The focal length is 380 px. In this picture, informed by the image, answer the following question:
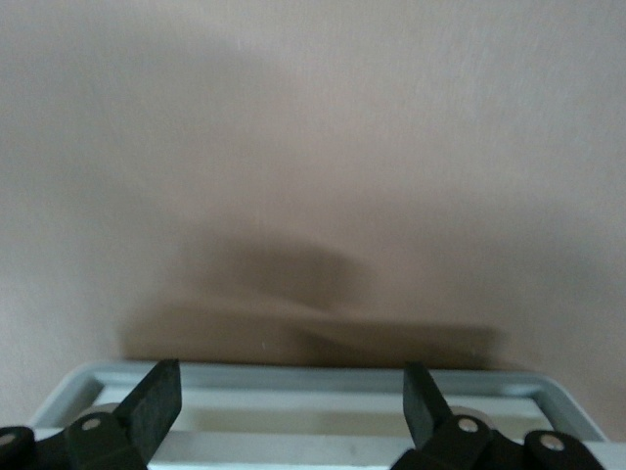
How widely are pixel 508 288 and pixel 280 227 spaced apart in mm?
129

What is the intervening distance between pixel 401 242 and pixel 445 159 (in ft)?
0.153

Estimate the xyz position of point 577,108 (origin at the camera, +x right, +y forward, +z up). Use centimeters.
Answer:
(11.8, 17.0, 5.9)

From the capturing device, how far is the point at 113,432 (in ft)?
0.329

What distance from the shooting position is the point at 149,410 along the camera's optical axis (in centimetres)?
12.3

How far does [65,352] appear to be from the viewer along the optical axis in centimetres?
22.9

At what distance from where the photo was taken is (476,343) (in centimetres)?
22.2

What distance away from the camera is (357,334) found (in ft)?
0.723

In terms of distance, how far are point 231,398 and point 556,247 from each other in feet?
0.631

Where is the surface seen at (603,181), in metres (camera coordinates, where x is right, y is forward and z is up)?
(0.140, 0.183, 0.028)

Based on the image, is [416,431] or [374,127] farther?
[374,127]

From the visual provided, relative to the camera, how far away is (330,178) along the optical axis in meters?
0.184

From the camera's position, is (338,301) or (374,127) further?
(338,301)

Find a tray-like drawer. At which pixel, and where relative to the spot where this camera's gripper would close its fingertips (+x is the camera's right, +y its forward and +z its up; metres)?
[323, 376], offset (0.014, 0.053, -0.017)

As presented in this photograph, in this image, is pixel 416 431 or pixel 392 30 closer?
pixel 416 431

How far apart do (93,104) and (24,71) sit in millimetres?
30

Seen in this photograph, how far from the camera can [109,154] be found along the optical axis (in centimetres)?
18.0

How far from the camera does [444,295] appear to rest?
0.210 meters
